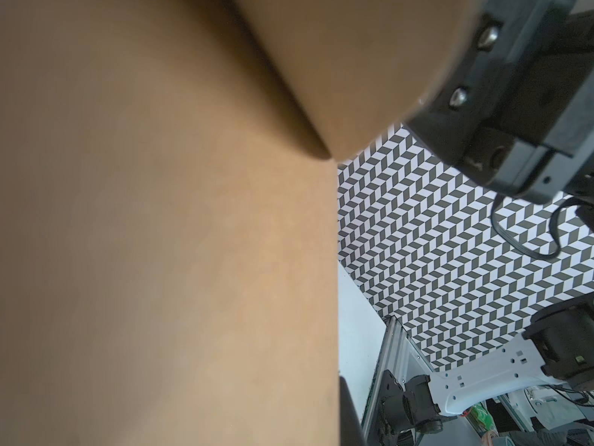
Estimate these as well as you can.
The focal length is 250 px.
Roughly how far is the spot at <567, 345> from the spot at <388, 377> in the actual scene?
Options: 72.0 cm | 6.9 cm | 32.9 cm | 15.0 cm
32.9 cm

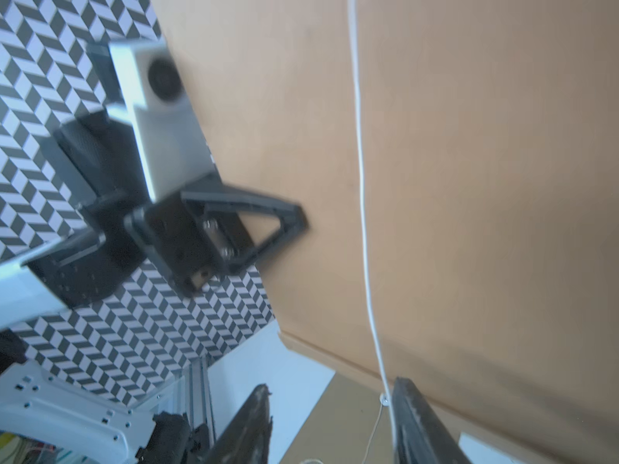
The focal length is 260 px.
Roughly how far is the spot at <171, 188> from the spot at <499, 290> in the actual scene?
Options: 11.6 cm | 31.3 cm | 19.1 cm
19.1 cm

